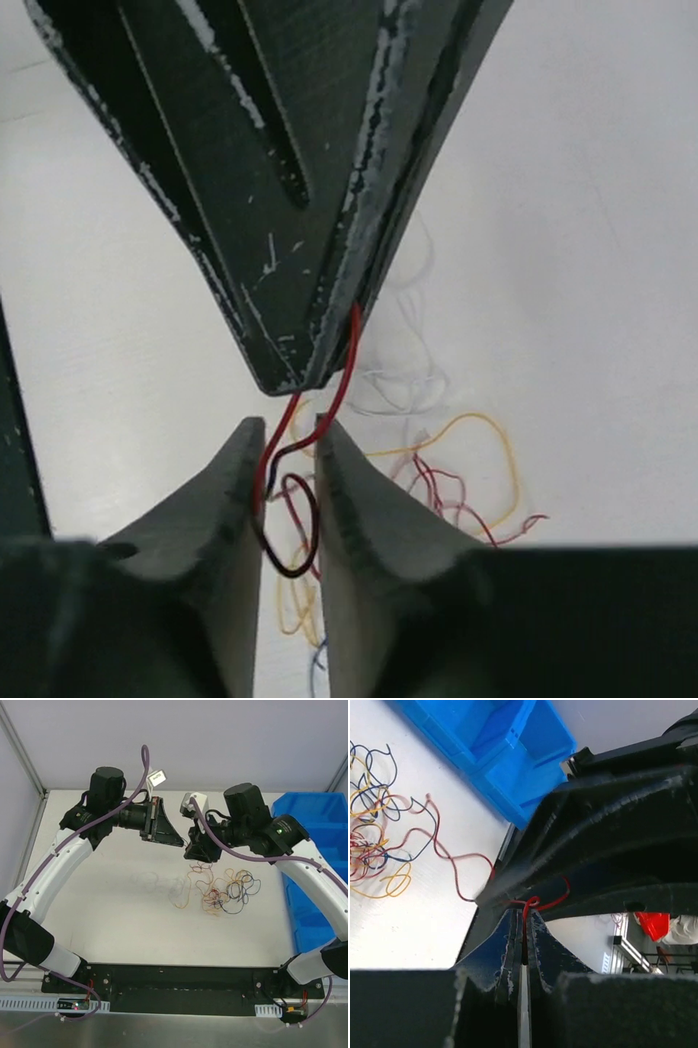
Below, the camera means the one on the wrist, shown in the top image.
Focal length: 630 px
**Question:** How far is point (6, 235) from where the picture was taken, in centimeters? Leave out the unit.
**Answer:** 45.5

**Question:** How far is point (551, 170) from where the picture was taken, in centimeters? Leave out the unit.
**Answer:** 47.7

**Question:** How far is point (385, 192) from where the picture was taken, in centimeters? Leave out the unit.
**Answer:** 8.7

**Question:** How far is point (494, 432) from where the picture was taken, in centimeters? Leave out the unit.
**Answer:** 44.6

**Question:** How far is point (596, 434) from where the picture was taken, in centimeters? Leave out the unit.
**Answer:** 45.0

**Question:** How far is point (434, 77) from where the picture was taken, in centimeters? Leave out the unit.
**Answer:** 7.8

